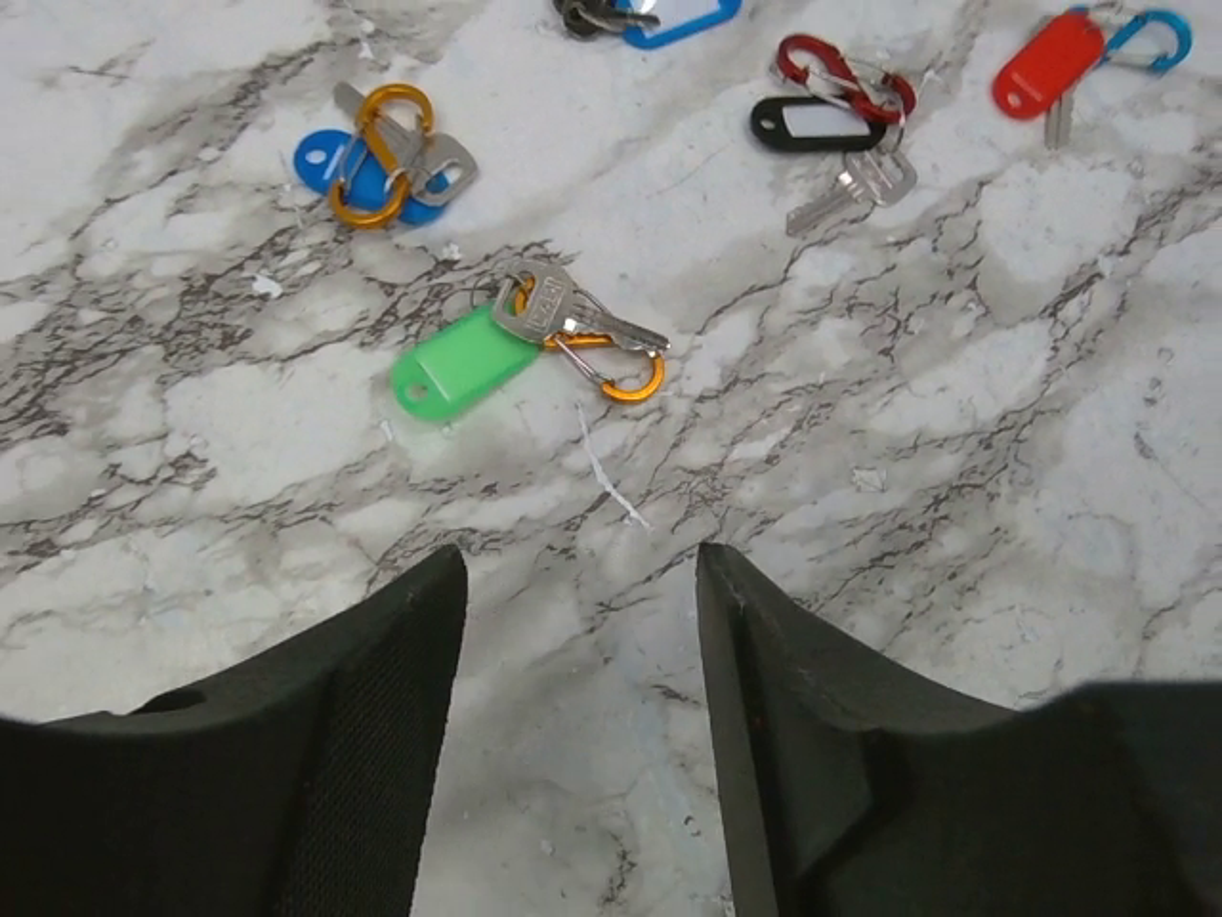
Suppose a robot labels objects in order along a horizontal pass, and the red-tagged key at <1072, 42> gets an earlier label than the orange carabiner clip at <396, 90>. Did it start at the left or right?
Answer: right
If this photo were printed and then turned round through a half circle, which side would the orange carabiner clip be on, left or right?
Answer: right
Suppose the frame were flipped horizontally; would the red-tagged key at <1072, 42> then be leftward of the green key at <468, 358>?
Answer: yes
